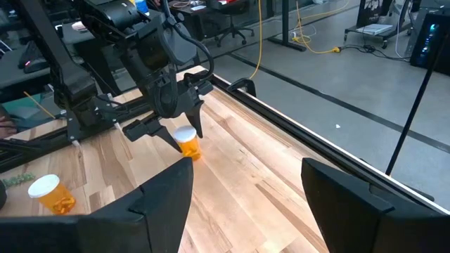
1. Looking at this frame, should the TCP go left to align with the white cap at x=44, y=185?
Yes
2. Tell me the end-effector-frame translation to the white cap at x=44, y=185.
Left by 0.331 meters, down by 0.176 meters, forward by 0.234 meters
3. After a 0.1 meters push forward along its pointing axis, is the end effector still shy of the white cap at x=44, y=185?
Yes
